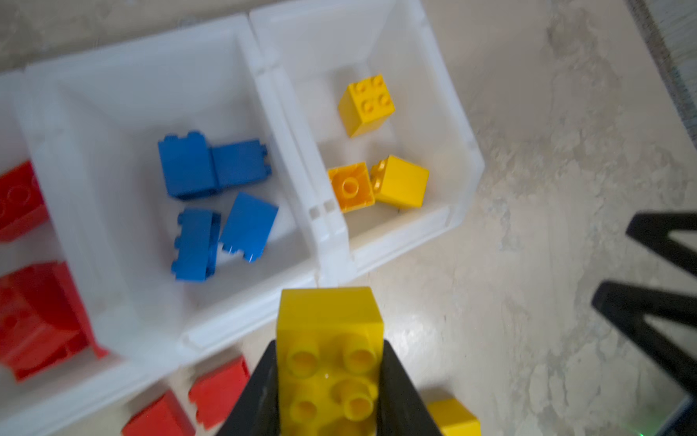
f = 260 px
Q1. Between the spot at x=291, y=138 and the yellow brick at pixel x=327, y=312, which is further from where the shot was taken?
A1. spot at x=291, y=138

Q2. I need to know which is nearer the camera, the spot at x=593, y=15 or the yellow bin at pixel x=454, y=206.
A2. yellow bin at pixel x=454, y=206

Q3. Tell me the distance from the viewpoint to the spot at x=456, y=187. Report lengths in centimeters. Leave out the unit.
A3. 21.1

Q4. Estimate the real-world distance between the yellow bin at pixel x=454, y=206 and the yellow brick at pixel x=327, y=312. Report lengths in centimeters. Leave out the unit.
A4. 17.1

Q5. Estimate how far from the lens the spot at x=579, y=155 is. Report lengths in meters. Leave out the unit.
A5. 0.319

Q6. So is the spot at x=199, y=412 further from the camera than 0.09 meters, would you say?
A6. Yep

